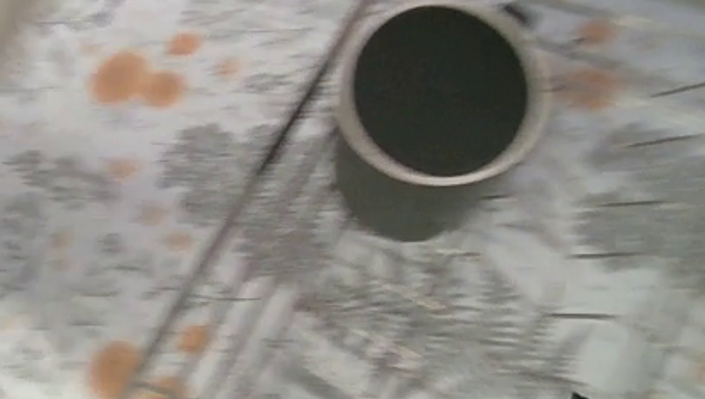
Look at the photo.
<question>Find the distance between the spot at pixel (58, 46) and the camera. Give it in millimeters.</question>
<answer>552 mm</answer>
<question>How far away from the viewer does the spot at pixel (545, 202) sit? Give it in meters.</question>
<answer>0.438 m</answer>
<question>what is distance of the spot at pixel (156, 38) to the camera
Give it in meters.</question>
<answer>0.538 m</answer>
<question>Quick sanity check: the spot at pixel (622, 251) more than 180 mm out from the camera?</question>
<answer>Yes</answer>
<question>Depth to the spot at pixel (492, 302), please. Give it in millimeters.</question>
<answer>422 mm</answer>
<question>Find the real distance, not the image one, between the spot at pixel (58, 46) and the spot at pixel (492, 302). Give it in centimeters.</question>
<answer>37.9 cm</answer>
